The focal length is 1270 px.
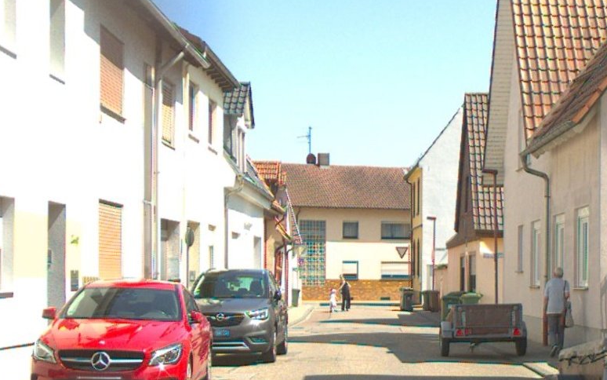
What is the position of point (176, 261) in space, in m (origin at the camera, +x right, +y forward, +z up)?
(-2.93, 29.34, -1.59)

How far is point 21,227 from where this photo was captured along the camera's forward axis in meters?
16.9

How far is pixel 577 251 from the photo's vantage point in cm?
2457

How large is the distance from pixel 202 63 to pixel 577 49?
8599mm

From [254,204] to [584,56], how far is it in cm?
1671

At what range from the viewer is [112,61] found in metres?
23.0

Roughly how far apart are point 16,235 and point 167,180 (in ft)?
36.9

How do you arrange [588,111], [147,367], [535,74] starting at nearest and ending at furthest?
[147,367] → [588,111] → [535,74]

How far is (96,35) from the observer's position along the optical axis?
70.9ft

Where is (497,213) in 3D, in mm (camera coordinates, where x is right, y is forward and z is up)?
(5398, 35043, -620)

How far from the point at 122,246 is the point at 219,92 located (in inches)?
502

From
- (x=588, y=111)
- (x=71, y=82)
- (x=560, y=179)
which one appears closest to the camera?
(x=71, y=82)

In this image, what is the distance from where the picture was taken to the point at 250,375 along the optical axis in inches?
760

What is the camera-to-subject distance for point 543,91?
92.7 feet

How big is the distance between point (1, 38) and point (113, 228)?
21.9 ft

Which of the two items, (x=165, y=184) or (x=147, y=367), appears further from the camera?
(x=165, y=184)

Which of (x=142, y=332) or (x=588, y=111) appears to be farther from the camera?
(x=588, y=111)

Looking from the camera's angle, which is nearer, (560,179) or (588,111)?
(588,111)

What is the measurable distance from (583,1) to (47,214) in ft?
54.4

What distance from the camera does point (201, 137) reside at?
1280 inches

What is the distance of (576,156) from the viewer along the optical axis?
24.5 m

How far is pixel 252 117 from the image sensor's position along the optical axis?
3990cm

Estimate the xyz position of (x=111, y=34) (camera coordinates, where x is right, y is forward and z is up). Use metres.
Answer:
(-3.39, 22.91, 2.61)
